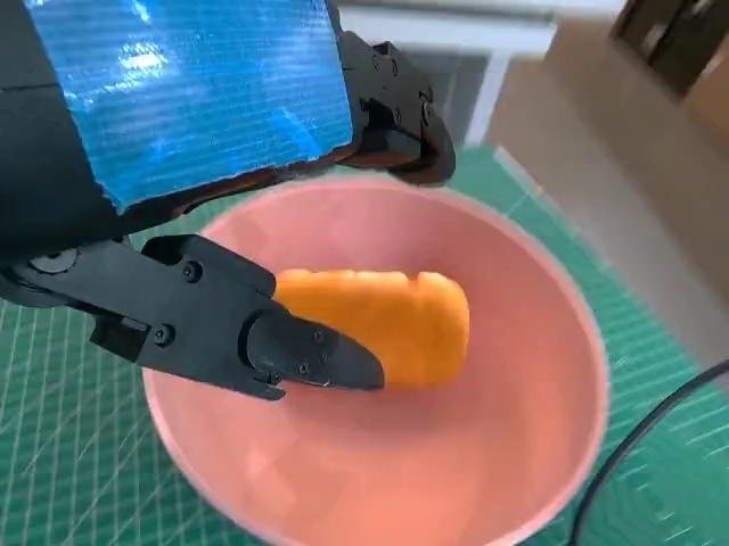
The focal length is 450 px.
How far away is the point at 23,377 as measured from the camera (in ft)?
0.850

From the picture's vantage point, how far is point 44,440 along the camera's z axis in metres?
0.236

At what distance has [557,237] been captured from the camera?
0.390 metres

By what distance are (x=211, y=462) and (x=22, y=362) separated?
0.178 meters

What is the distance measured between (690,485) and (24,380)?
38.8 cm

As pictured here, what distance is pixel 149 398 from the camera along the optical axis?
160mm

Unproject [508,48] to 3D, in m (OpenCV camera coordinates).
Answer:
(0.296, -0.463, 0.901)

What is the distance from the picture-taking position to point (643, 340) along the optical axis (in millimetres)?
320

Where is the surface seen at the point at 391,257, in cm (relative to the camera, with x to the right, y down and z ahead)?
(1.7, -1.1, 27.7)

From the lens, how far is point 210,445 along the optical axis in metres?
0.176

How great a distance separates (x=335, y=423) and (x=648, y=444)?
190mm

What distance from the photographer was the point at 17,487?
0.220 m

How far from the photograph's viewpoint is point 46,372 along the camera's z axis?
0.861 feet

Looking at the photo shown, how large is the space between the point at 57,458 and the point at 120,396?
0.041 m

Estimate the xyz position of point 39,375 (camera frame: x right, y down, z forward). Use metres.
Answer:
(-0.191, 0.059, 0.261)

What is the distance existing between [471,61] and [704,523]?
49.32 inches

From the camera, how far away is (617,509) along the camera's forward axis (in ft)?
0.781

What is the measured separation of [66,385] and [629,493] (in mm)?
326
